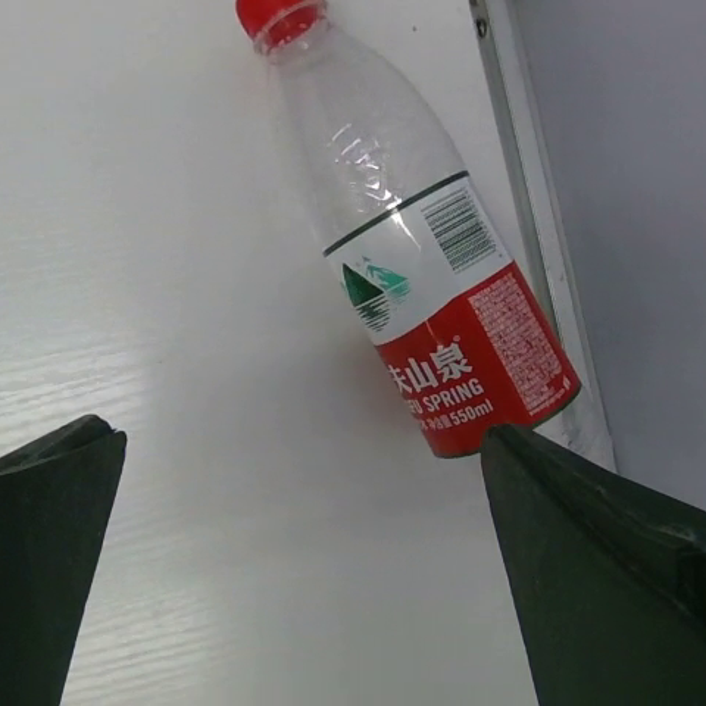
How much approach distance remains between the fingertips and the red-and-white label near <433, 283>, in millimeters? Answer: About 77 millimeters.
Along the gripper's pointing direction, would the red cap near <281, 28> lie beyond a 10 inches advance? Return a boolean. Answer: False
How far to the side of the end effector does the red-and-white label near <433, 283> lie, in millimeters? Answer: From here, 45 millimeters right.
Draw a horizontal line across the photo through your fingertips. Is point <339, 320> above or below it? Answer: In the photo, point <339, 320> is above the fingertips.
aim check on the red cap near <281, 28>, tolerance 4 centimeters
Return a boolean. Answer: True
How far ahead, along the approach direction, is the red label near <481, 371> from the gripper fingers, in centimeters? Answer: 5.4 centimeters in the pointing direction.
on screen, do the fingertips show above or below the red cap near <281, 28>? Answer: The fingertips appear below the red cap near <281, 28> in the camera image.
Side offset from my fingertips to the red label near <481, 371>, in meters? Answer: Roughly 0.062 meters right.
